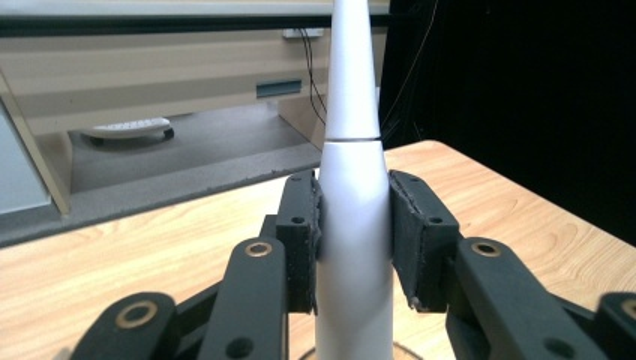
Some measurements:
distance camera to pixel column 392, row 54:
129 centimetres
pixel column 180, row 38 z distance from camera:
109 centimetres
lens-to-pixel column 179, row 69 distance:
114 centimetres
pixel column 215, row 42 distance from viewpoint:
116 centimetres
